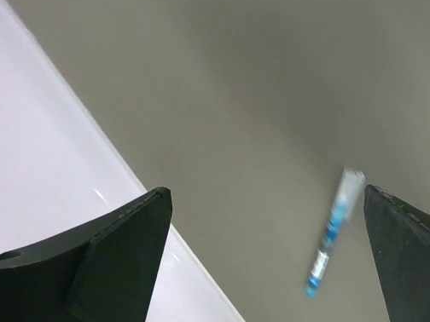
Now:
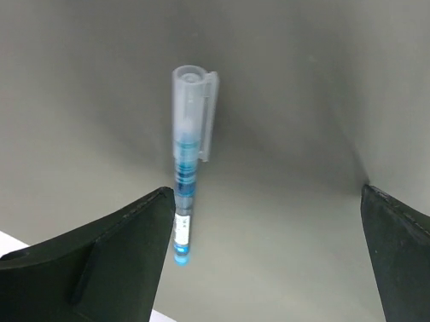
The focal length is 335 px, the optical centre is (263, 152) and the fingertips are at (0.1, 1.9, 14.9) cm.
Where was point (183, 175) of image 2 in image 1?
[333, 226]
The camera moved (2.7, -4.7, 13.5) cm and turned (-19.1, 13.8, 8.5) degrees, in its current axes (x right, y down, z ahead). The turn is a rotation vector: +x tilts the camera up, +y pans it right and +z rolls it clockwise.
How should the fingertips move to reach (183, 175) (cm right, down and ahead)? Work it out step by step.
Same point in image 1: (333, 226)
Lens distortion: small
With the camera's turn undone = (333, 226) rotated by (19.1, -13.8, -8.5) degrees = (252, 108)
Disparity in x = 252 − 183 = 69 px
Pixels from centre = 252 − 263 = -11 px
Depth = (focal length × move right − pixels from centre × move ahead) ÷ disparity = (335 × 2.7 − (-11) × 13.5) ÷ 69 = (904.5 − (-148.5)) ÷ 69 = 1053 ÷ 69 = 15.3 cm
Right of the camera = (x − centre x) × depth ÷ focal length = (183 − 263) × 15.3 ÷ 335 = -3.7 cm
Down from the camera = (y − centre y) × depth ÷ focal length = (175 − 152) × 15.3 ÷ 335 = 1.1 cm
Offset = (right, down, depth) − fingertips = (-3.7, 1.1, 15.3) − (0.1, 1.9, 14.9) = (-3.8, -0.8, 0.4) cm
Would closing now pinch that exact spot? maybe
